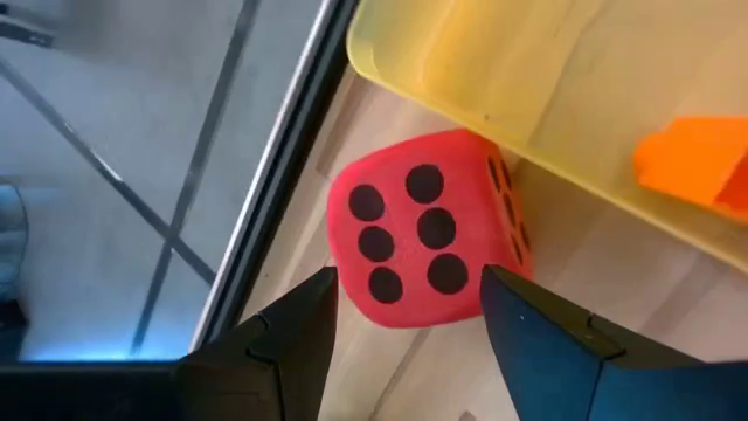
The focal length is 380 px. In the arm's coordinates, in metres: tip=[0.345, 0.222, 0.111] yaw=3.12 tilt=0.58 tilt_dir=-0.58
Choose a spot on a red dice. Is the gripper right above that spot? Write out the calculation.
Red dice: pixel (423, 228)
Going straight down, the gripper lands at: (459, 257)
Error right in the picture ≈ -0.014 m
Error up in the picture ≈ 0.011 m
Picture right, in the arm's axes = (cos(yaw), sin(yaw)) = (cos(3.12), sin(3.12)) = (-1.000, 0.022)
Picture up, in the arm's axes = (-sin(yaw), cos(yaw)) = (-0.022, -1.000)
Move = error right × picture right + error up × picture up = -0.014 × (-1.000, 0.022) + 0.011 × (-0.022, -1.000) = (0.014, -0.011) m
Target = tip + move = (0.345, 0.222) + (0.014, -0.011) = (0.359, 0.211) m
Distance to move = √(0.014² + (-0.011)²) = 0.018 m
Lined up (within 0.02 m)? 0.018 < 0.02, so yes
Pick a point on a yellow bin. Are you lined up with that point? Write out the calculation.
Yellow bin: pixel (561, 81)
Going straight down, the gripper lands at: (459, 257)
Error right in the picture ≈ 0.031 m
Error up in the picture ≈ 0.084 m
Picture right, in the arm's axes = (cos(yaw), sin(yaw)) = (cos(3.12), sin(3.12)) = (-1.000, 0.022)
Picture up, in the arm's axes = (-sin(yaw), cos(yaw)) = (-0.022, -1.000)
Move = error right × picture right + error up × picture up = 0.031 × (-1.000, 0.022) + 0.084 × (-0.022, -1.000) = (-0.033, -0.083) m
Target = tip + move = (0.345, 0.222) + (-0.033, -0.083) = (0.312, 0.139) m
Distance to move = √((-0.033)² + (-0.083)²) = 0.089 m
Lined up (within 0.02 m)? 0.089 ≥ 0.02, so no
